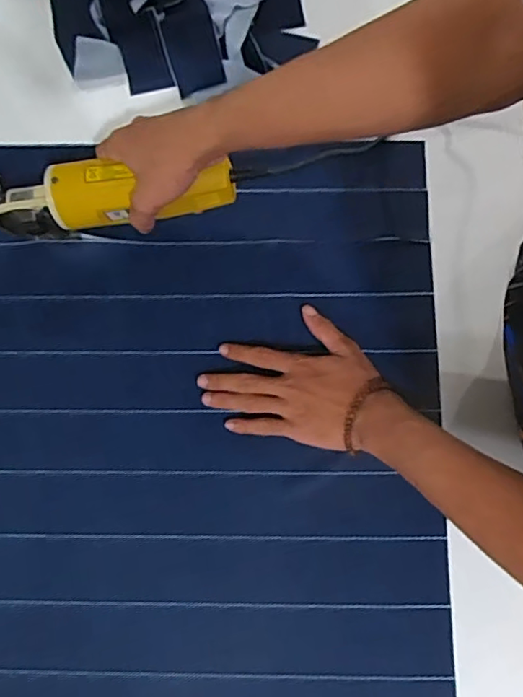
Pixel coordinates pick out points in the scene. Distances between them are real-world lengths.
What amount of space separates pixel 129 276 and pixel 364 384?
0.270 metres

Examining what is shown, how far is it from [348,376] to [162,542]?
234 mm

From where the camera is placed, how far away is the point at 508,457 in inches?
20.42

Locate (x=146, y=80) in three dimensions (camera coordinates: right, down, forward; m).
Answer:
(-0.126, -0.296, 0.667)

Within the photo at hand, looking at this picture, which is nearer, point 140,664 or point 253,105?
point 253,105

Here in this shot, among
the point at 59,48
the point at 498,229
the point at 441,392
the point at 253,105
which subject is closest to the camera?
the point at 253,105

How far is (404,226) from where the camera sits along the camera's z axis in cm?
60.2

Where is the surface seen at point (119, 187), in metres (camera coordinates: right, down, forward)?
(-0.127, -0.143, 0.536)

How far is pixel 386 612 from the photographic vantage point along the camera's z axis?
50.9cm

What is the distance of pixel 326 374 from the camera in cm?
53.1

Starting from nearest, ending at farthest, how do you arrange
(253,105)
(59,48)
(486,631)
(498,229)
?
(253,105), (498,229), (59,48), (486,631)

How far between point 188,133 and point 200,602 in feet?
1.343

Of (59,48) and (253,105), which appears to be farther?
(59,48)

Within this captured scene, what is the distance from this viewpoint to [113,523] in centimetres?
54.6

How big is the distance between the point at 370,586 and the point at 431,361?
22.6 centimetres

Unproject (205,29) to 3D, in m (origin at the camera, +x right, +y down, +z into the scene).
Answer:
(-0.060, -0.351, 0.662)

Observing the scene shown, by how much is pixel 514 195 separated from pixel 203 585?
0.508 m

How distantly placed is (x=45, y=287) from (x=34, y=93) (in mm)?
242

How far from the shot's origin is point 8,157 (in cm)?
67.2

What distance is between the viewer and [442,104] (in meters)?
0.417

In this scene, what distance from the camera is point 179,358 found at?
1.918 ft

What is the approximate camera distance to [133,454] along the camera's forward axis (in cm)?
56.2

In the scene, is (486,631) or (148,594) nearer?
(148,594)
